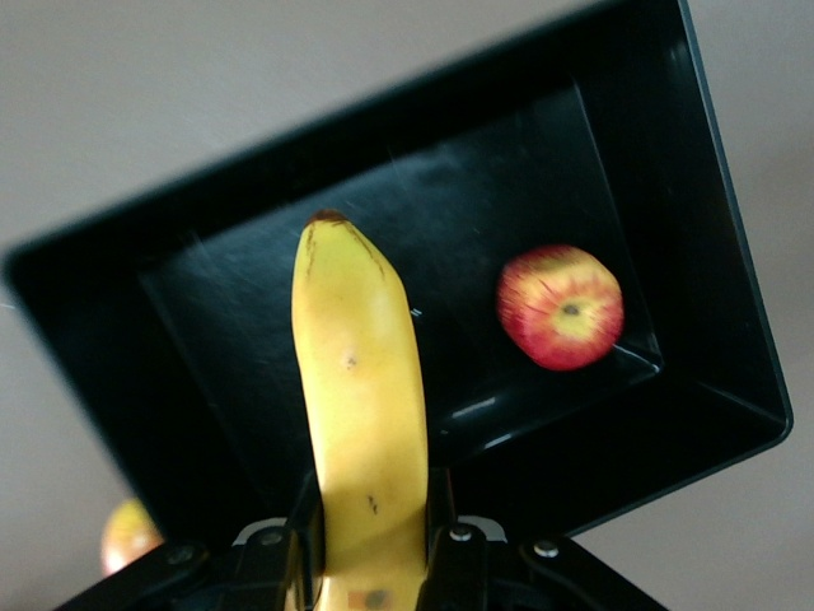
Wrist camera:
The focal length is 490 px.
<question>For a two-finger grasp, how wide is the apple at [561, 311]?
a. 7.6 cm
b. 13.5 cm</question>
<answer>a</answer>
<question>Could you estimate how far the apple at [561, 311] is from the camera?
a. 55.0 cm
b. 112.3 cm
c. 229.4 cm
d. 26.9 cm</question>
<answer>d</answer>
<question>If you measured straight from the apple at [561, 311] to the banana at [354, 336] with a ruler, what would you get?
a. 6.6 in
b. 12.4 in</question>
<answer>a</answer>
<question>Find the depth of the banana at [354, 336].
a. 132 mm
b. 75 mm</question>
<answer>a</answer>
